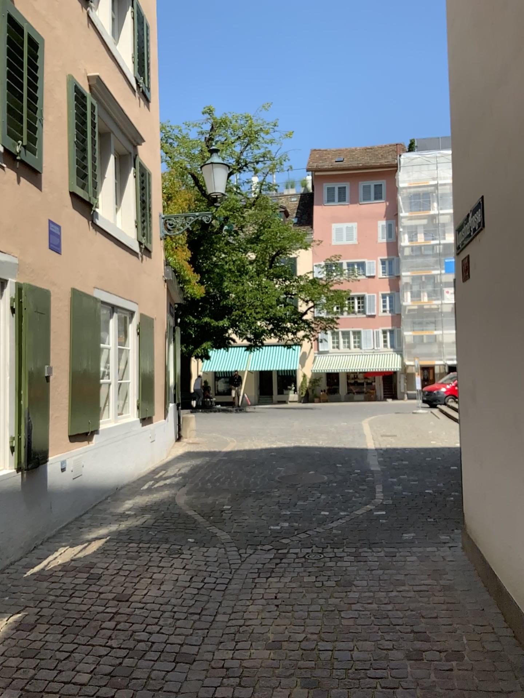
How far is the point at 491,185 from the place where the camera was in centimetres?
349

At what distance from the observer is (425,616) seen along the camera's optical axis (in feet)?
11.4

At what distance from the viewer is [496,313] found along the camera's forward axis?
12.1 ft

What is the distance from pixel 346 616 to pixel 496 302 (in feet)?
7.04

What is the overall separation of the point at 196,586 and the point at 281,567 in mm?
674

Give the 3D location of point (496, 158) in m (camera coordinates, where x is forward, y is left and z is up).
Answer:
(3.38, -1.35, 1.09)

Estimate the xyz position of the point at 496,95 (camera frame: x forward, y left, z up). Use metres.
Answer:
(3.29, -1.31, 1.41)

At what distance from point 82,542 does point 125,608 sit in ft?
4.39

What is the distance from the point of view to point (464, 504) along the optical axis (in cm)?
413

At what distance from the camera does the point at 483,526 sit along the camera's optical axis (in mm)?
3801

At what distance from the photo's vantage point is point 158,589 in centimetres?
405

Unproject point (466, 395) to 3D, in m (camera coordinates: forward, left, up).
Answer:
(4.03, -1.40, -0.33)

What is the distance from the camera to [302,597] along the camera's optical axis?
3.86 meters

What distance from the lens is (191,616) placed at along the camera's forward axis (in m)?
3.65

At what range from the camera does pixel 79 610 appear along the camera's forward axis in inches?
146
